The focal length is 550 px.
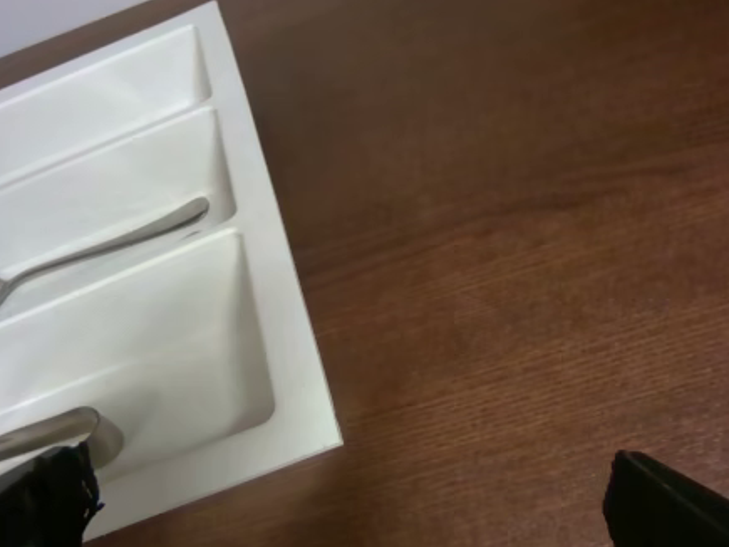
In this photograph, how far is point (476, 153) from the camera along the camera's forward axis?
298mm

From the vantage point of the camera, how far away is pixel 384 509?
0.197m

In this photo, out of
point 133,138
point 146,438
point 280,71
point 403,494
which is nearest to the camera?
point 403,494

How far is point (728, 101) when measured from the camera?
28.1cm

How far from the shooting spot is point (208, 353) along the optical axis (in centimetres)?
25.4

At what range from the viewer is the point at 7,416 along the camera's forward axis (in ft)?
0.842

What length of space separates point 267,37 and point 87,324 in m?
0.288

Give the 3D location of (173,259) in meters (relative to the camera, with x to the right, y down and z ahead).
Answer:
(-0.083, -0.006, 0.233)

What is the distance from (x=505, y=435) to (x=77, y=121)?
348 mm

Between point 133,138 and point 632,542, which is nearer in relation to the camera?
point 632,542

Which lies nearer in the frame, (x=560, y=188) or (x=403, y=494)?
(x=403, y=494)

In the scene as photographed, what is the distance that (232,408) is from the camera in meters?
0.234

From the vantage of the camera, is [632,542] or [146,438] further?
[146,438]

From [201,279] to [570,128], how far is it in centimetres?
20.6

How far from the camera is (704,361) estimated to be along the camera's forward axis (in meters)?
0.205

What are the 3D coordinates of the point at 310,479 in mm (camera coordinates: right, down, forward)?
(-21, 80, 209)

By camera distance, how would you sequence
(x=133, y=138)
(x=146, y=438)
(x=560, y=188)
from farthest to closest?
(x=133, y=138), (x=560, y=188), (x=146, y=438)

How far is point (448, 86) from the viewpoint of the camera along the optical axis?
0.339m

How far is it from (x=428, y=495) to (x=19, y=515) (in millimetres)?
149

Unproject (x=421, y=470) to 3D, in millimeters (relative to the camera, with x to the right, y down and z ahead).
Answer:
(21, 73, 203)

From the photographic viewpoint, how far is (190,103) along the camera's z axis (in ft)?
1.270

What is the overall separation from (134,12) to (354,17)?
25.0 centimetres
